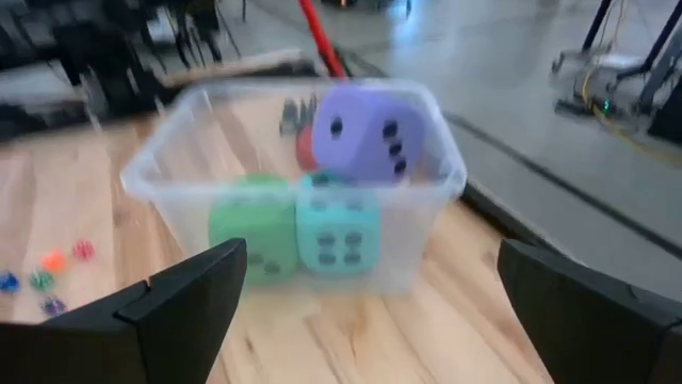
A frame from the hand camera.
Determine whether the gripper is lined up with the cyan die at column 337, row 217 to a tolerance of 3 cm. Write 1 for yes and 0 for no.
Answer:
0
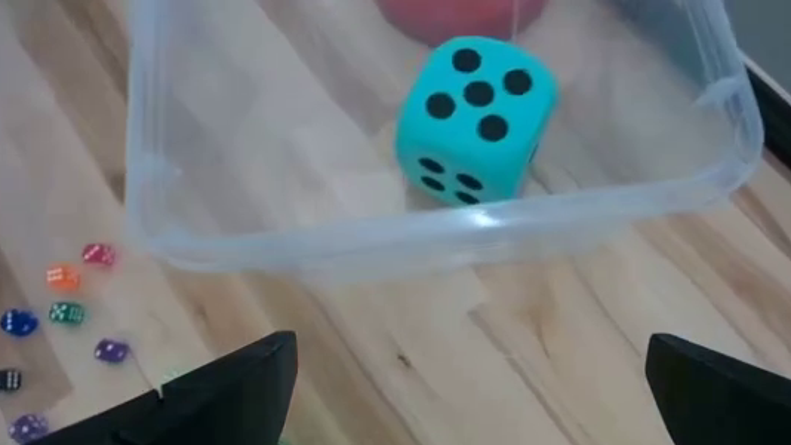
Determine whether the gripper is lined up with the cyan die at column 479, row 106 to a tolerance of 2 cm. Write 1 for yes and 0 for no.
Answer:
0
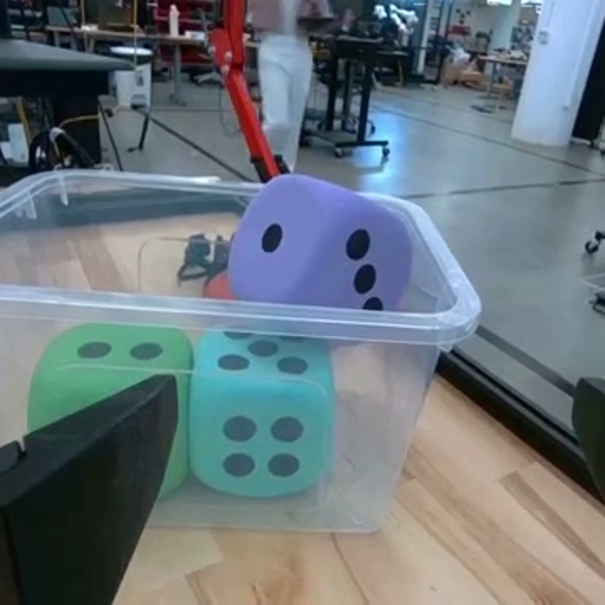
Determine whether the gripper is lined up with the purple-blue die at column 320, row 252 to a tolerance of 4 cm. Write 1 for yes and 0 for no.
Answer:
1
